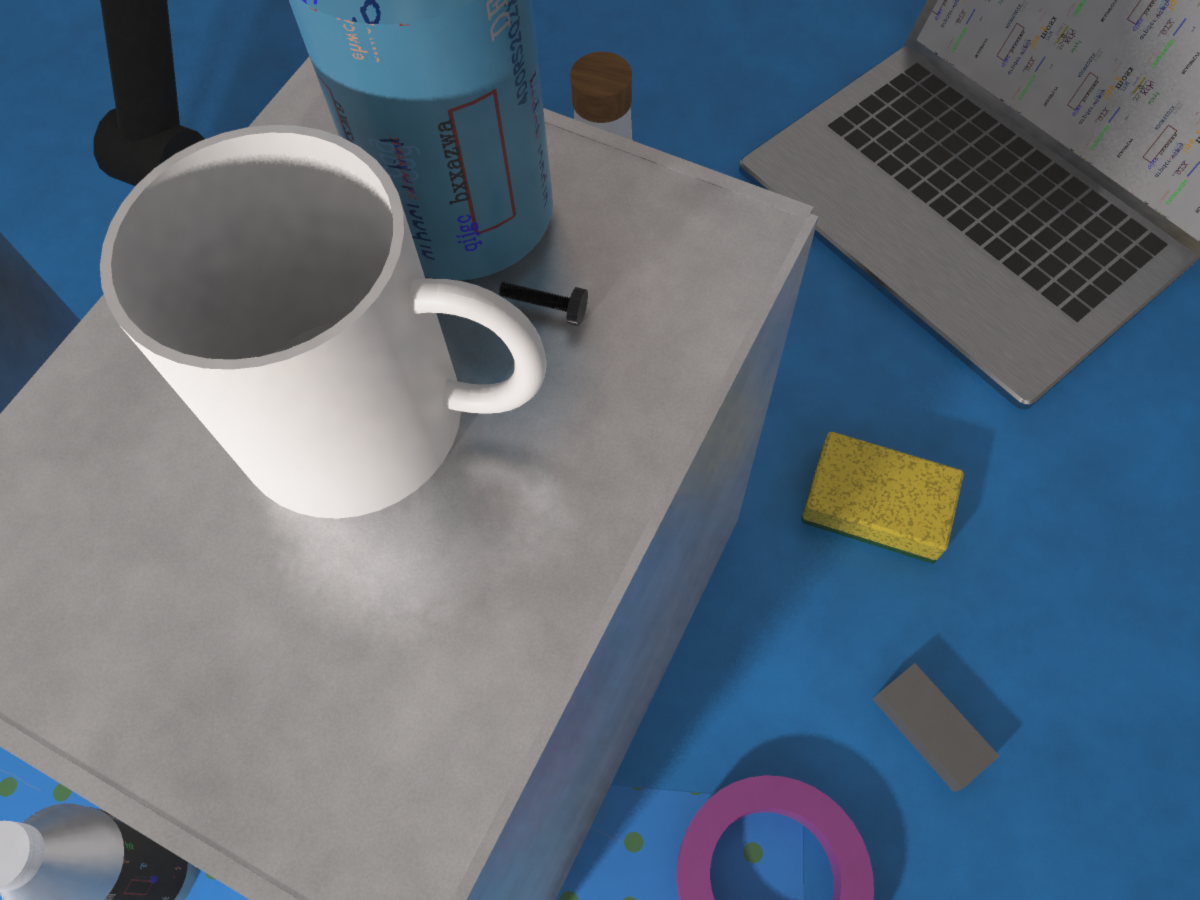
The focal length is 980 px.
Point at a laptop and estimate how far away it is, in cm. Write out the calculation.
Position in the image: (1011, 176)
Endpoints: (915, 24), (1155, 297)
Apparent size = √((1155 − 915)² + (297 − 24)²) = 363 px
Real size ≈ 31.6 cm
Depth = focal length × real size / apparent size = 980 × 31.6 / 363 = 85.3 cm
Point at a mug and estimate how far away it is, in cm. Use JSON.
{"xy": [280, 279], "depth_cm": 34.5}
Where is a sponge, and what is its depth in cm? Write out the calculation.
Position in the image: (883, 497)
Endpoints: (813, 477), (953, 518)
Apparent size = √((953 − 813)² + (518 − 477)²) = 146 px
Real size ≈ 9.6 cm
Depth = focal length × real size / apparent size = 980 × 9.6 / 146 = 64.4 cm
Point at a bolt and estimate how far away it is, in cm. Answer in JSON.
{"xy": [550, 300], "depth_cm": 37.1}
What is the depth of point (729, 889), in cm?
59.0
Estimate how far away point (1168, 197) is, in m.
0.767
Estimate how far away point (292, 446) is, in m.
0.293
